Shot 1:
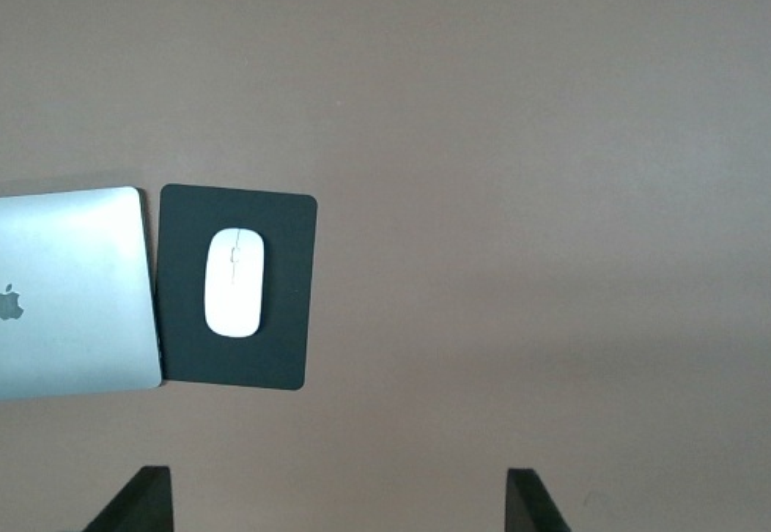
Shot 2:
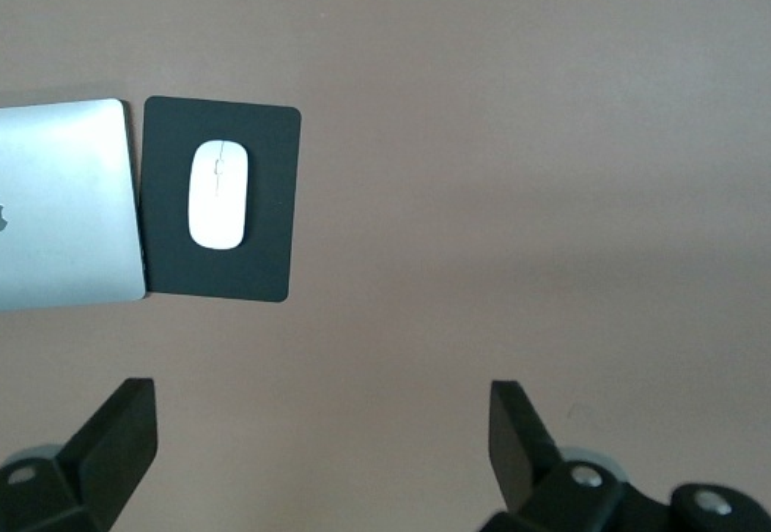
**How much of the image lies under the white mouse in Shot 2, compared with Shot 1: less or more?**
more

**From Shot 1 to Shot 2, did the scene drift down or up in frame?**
up

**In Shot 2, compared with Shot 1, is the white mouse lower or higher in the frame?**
higher

